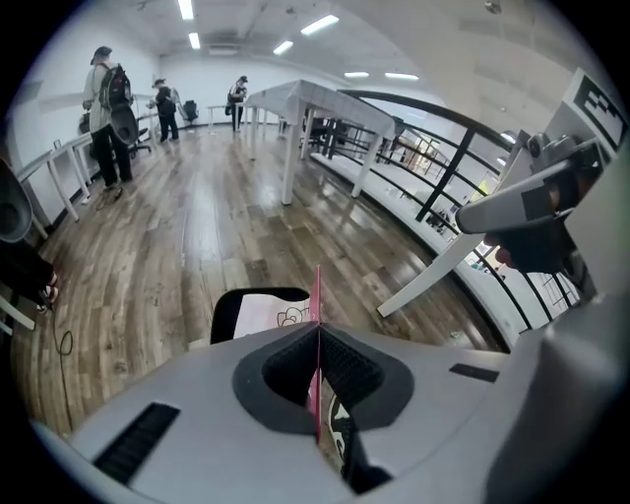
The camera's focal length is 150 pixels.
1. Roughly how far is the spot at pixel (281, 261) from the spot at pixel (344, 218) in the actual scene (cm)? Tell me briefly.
roughly 60.7 cm
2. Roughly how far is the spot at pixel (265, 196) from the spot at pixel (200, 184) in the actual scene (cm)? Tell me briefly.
roughly 62.7 cm
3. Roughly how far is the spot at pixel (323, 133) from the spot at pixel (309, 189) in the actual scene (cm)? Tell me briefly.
roughly 177.7 cm
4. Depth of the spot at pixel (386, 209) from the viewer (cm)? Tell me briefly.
126.2 cm or so.
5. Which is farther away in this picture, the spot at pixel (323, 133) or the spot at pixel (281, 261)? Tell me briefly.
The spot at pixel (323, 133).
